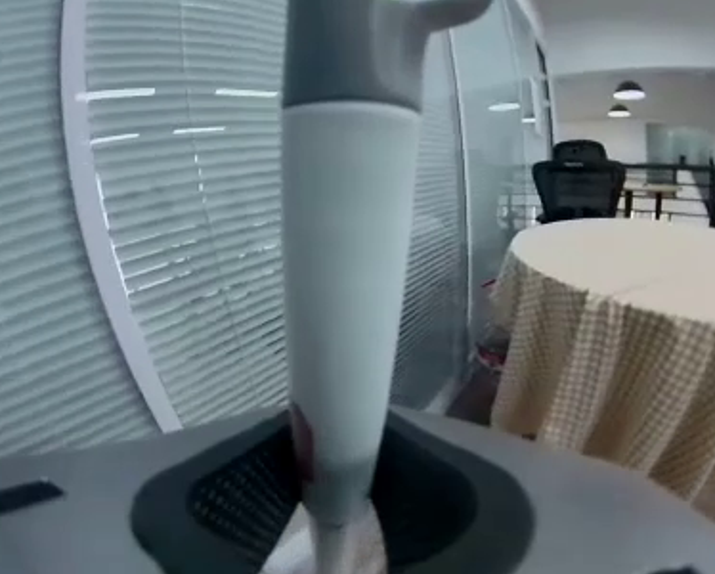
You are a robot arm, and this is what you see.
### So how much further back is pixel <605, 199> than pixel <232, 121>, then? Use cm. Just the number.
84.0

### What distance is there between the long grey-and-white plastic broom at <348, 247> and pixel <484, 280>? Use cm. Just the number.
136.5

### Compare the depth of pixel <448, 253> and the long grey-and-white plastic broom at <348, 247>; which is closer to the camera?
long grey-and-white plastic broom at <348, 247>

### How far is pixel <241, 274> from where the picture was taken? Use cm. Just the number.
47.2

